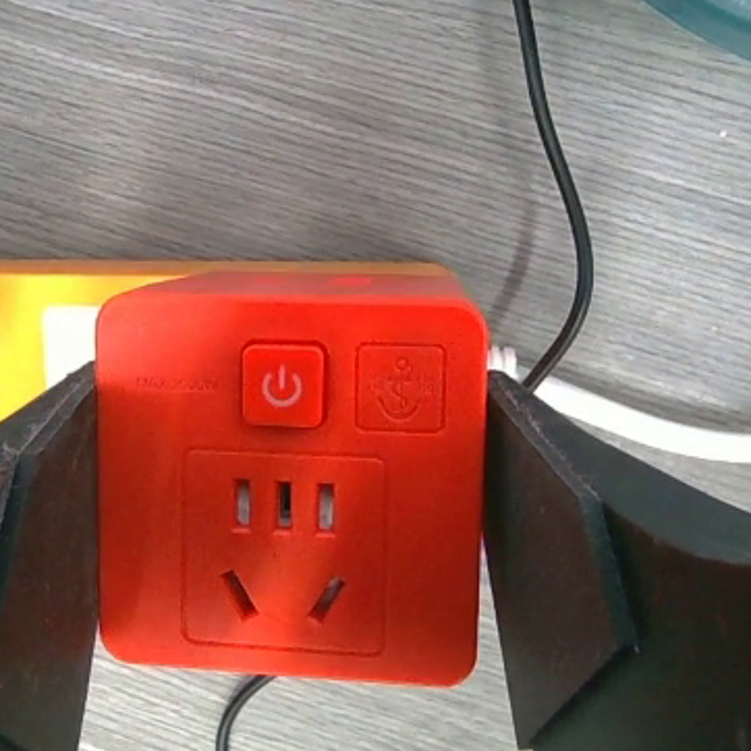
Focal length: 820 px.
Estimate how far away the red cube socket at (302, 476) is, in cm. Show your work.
Physical size ≈ 5.7 cm
Opposite edges: (100, 476), (482, 476)
Size in the image = 482 - 100 = 382 px
Distance = focal length · physical size / size in the image = 820 · 5.7 / 382 = 12.2 cm
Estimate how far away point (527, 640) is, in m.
0.11
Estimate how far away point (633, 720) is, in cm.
7.4
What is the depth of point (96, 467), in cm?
12.4
